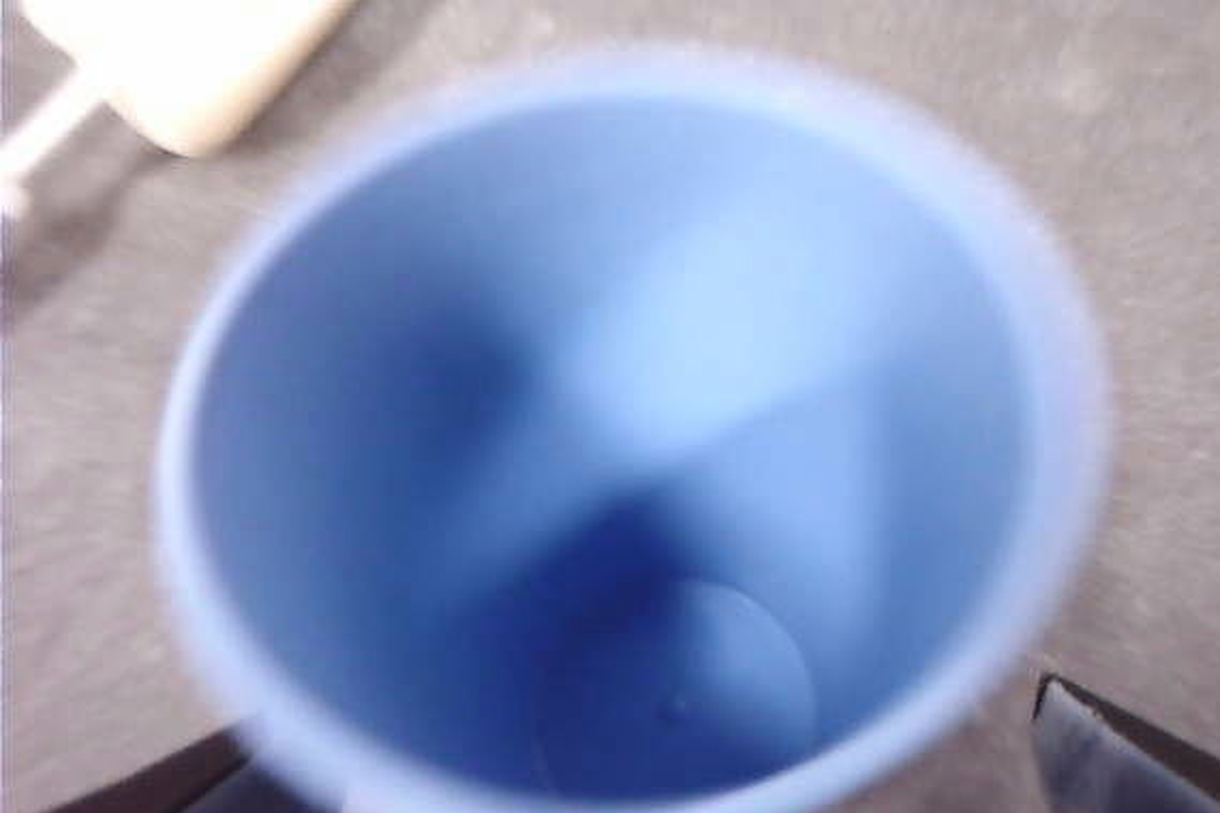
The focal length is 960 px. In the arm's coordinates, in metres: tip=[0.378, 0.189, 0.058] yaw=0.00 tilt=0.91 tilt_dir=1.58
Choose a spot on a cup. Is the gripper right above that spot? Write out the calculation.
Cup: at (630, 461)
Spot straight below the gripper: (701, 762)
Offset right in the image ≈ -0.010 m
Offset up in the image ≈ 0.029 m
Image right, in the arm's axes = (cos(yaw), sin(yaw)) = (cos(0.00), sin(0.00)) = (1.000, 0.000)
Image up, in the arm's axes = (-sin(yaw), cos(yaw)) = (0.000, 1.000)
Move = offset right × image right + offset up × image up = -0.010 × (1.000, 0.000) + 0.029 × (0.000, 1.000) = (-0.010, 0.029) m
Goal = tip + move = (0.378, 0.189) + (-0.010, 0.029) = (0.368, 0.218) m
Length of the move = √((-0.010)² + 0.029²) = 0.031 m
Lined up (within 0.02 m)? 0.031 ≥ 0.02, so no
